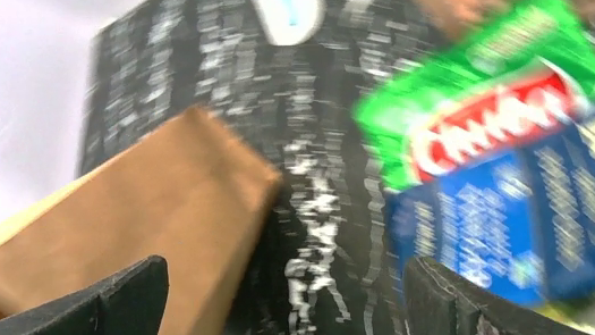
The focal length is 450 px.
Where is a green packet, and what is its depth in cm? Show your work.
Position in the image: (507, 88)
Edge pixels: (379, 160), (584, 31)
Apparent size = sqrt((584 - 379)**2 + (160 - 31)**2) = 242 px
Real size ~ 18.5 cm
Depth = focal length * real size / apparent size = 450 * 18.5 / 242 = 34.4 cm
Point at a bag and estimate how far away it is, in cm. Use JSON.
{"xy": [187, 197], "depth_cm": 38.9}
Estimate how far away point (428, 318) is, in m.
0.122
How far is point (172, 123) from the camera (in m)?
0.429
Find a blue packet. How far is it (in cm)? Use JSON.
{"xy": [537, 224], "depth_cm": 28.3}
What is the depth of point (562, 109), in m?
0.316
